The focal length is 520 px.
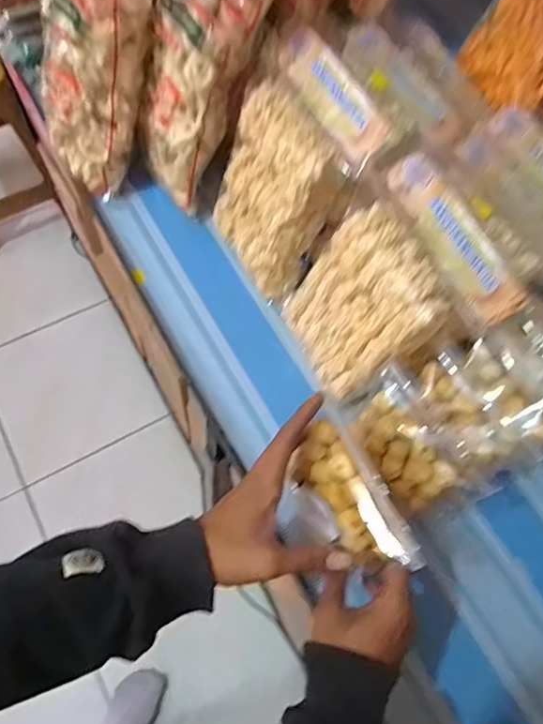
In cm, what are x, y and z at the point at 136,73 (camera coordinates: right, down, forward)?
(-16.2, -34.5, 63.0)

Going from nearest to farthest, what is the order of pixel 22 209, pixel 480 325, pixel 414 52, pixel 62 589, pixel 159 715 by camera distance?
pixel 62 589
pixel 480 325
pixel 414 52
pixel 159 715
pixel 22 209

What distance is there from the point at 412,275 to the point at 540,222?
0.147m

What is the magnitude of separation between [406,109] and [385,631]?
49.2cm

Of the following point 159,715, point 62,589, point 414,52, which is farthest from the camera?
point 159,715

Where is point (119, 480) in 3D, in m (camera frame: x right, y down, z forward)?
(-0.402, 0.314, 1.380)

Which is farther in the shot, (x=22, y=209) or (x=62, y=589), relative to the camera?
(x=22, y=209)

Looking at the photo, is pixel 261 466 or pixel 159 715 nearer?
pixel 261 466

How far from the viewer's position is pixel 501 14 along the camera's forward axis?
0.615 meters

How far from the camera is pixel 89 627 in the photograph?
1.128 ft

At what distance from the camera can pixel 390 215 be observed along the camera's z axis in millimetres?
498

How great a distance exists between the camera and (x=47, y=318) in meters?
1.744

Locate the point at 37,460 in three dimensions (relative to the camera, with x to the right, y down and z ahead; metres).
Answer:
(-0.630, 0.264, 1.399)

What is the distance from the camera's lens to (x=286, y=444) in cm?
40.8

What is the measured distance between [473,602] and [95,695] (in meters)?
0.927

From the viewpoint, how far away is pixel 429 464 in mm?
500

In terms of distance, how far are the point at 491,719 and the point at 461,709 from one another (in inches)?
1.09

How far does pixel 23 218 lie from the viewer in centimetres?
160.8

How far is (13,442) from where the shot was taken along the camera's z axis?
1.408 metres

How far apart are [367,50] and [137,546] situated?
554 mm

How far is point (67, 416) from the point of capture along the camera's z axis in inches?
56.64

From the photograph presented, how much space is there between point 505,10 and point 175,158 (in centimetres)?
42.4

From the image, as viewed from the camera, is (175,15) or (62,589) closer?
(62,589)
